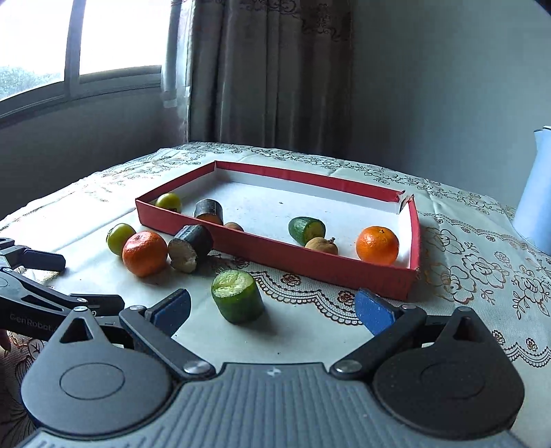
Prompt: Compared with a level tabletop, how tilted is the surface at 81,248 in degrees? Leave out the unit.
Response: 0

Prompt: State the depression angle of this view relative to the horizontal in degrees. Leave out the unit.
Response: 29

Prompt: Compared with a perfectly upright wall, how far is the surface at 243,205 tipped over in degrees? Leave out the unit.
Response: 89

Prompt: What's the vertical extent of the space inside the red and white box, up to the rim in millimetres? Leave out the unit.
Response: 32

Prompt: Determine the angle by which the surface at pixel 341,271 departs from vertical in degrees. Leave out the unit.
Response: 7

